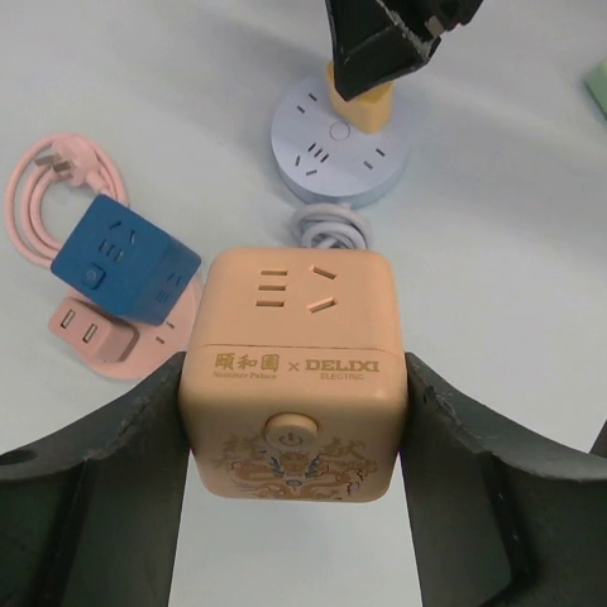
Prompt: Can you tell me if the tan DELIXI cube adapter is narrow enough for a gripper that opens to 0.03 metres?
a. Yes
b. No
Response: b. No

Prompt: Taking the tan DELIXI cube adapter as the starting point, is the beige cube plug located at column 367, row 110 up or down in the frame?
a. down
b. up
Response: b. up

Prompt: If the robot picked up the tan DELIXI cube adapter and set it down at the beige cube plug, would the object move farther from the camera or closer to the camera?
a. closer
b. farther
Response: b. farther

